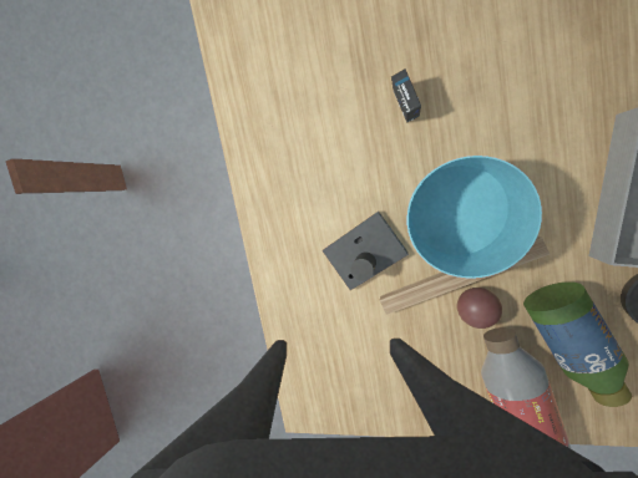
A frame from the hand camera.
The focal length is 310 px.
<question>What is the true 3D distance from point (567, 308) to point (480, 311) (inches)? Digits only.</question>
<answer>3</answer>
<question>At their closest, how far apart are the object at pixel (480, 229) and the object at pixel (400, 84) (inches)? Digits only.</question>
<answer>2</answer>
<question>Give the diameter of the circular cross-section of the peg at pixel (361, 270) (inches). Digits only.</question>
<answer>1</answer>
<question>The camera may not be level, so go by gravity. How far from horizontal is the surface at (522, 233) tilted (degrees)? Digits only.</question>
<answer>89</answer>
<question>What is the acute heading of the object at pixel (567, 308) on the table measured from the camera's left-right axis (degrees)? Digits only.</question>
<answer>58</answer>
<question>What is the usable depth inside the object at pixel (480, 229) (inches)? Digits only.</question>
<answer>3</answer>
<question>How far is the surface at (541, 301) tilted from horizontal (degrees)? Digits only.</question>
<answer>90</answer>
